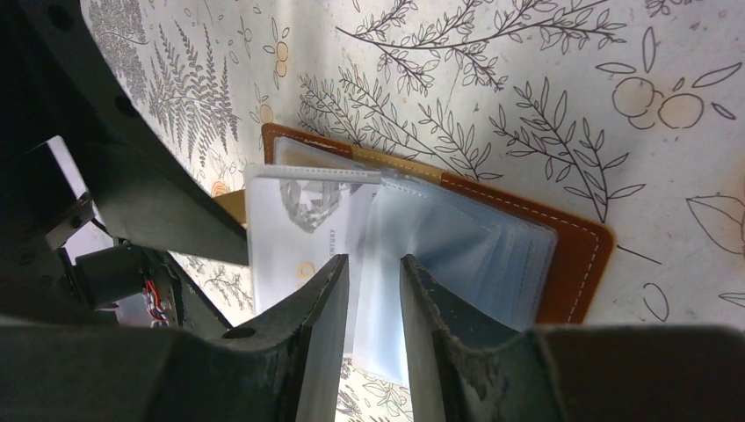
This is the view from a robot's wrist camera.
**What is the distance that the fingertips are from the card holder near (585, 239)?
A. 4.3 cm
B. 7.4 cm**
B

